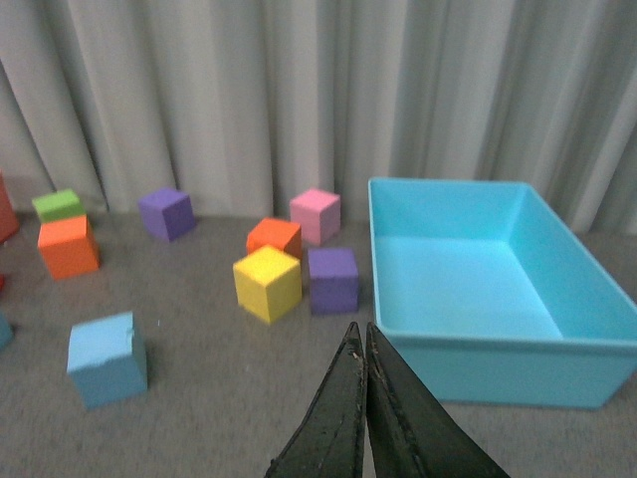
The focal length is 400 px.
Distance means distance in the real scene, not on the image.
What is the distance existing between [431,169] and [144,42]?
0.501 m

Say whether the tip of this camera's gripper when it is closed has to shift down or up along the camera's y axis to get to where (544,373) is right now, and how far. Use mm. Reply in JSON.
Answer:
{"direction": "down", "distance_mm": 92}

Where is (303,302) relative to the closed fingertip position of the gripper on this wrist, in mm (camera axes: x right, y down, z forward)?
(-28, 53, 412)

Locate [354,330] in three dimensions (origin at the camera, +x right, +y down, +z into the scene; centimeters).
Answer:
(0.9, 2.1, 9.6)

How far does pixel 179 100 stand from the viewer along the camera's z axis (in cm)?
63.6

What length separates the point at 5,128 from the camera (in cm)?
64.7

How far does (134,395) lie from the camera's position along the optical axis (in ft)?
1.298

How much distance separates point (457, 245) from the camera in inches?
24.63

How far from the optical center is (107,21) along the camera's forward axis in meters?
0.547

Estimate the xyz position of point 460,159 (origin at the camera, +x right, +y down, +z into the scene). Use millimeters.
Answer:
(236, -140, 660)

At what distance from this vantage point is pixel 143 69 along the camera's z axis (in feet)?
1.959

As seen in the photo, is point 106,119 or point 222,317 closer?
point 222,317

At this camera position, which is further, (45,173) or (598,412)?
(45,173)

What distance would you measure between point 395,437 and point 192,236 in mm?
630

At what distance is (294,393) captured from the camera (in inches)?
15.63

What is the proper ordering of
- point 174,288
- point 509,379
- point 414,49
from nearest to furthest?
point 509,379 < point 174,288 < point 414,49

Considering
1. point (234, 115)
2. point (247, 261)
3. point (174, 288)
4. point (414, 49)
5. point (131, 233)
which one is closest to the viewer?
point (247, 261)

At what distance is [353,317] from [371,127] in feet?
1.079

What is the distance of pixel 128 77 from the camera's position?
23.29 inches

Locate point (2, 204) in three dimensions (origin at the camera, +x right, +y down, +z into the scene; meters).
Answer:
(-0.515, -0.064, 0.639)

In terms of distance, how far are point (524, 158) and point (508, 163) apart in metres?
0.026

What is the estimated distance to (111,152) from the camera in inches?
25.70

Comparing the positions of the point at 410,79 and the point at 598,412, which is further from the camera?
the point at 410,79

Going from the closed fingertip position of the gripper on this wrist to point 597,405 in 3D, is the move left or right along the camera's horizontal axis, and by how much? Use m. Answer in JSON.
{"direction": "right", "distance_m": 0.255}

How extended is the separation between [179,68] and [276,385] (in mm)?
493

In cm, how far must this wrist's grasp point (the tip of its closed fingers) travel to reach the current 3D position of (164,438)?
33.4

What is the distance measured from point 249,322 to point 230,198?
0.964 ft
